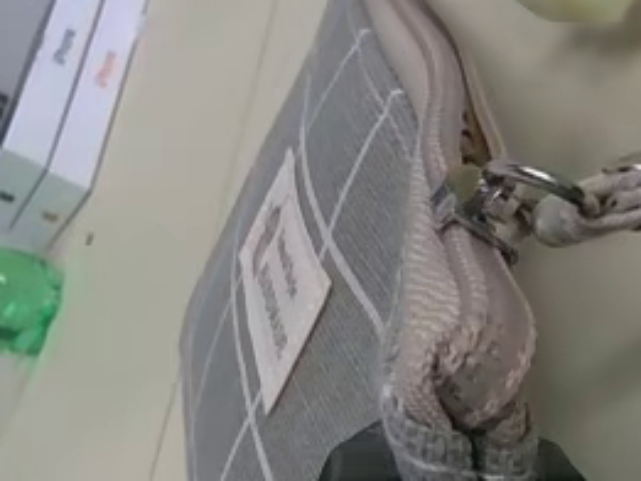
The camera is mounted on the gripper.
The point at <92, 276> or the point at <516, 300>: which one is farther away from the camera?
the point at <92, 276>
Depth to the point at <106, 119>, please.
~56.3cm
Tell me whether the point at <627, 202> is closer to the camera than the point at <55, 315>. (yes/no)
yes
So how far is the point at <516, 300> from the point at <627, 202>?
~2.2cm
So which is further, the point at <271, 455> or the point at <133, 30>?
the point at <133, 30>
How much distance lies between the point at <271, 455> and the point at <133, 30>, point to point?
~48.9cm
